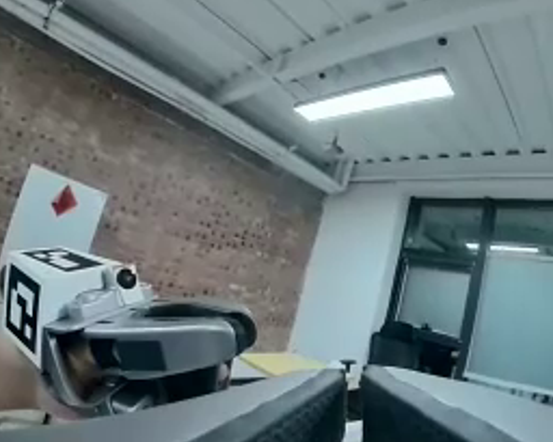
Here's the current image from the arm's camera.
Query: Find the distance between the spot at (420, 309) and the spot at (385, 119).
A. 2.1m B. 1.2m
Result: A
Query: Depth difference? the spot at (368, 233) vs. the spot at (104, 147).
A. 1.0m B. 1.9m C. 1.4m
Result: A
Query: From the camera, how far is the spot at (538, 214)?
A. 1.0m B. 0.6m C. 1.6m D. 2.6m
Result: D
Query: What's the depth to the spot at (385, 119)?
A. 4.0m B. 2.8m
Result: B
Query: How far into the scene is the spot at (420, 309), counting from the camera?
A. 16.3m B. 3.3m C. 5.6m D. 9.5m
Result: B
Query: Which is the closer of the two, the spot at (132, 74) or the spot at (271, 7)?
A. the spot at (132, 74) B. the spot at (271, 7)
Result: B
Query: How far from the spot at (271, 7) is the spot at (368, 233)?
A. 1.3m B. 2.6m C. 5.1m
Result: B
